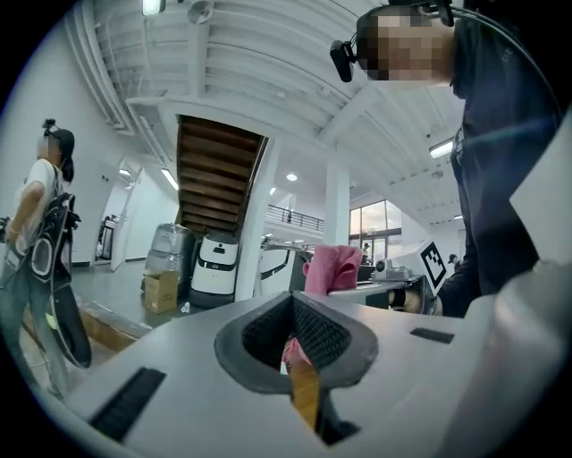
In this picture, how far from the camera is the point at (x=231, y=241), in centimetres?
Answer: 202.4cm
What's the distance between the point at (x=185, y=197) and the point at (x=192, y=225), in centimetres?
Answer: 75.5cm
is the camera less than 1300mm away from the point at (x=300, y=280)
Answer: No
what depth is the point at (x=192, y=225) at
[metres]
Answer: 2.776m
